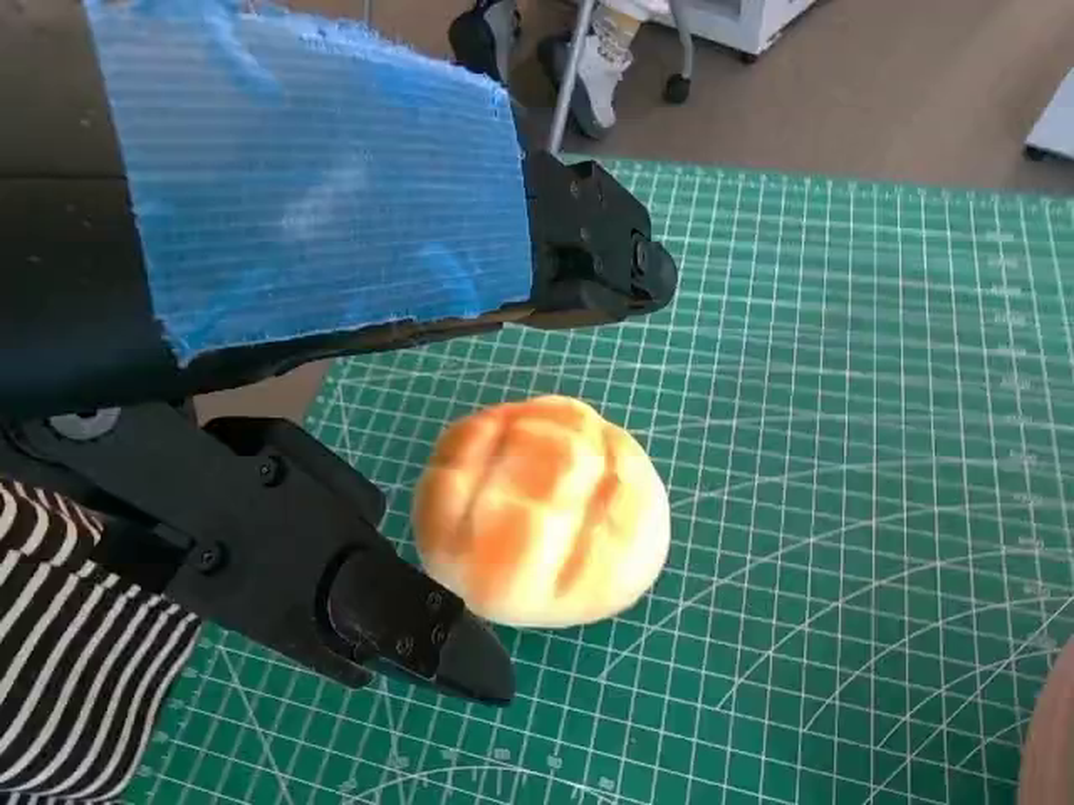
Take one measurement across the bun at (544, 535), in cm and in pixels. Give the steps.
True size ≈ 6.7 cm
Endpoints: (521, 401), (560, 627)
Size in pixels = √((560 − 521)² + (627 − 401)²) = 229 px
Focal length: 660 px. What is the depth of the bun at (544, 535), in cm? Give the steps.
Distance from the camera = focal length × true size ÷ size in pixels = 660 × 6.7 ÷ 229 = 19.3 cm
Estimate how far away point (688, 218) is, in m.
0.290
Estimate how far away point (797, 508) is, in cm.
21.9
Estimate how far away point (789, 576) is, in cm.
20.8
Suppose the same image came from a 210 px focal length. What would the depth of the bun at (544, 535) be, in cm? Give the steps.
Distance from the camera = focal length × true size ÷ size in pixels = 210 × 6.7 ÷ 229 = 6.1 cm
